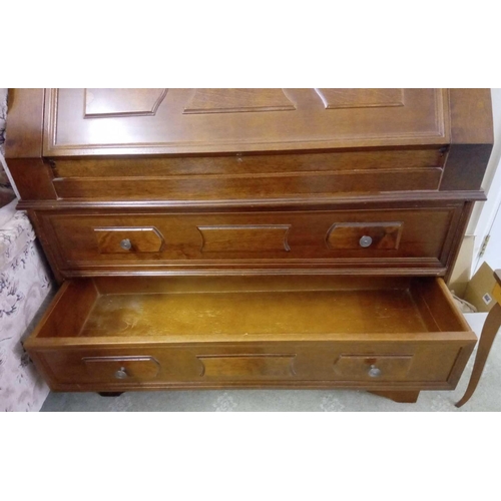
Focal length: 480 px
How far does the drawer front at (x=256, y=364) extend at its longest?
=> 82.2 cm
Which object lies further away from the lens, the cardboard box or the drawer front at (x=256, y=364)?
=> The cardboard box
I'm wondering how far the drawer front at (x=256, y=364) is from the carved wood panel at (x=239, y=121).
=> 46.2 cm
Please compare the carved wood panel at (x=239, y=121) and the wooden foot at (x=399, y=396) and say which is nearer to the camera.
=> The carved wood panel
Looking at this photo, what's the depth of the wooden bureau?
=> 96.2 cm
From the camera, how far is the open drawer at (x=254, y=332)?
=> 103.2 cm
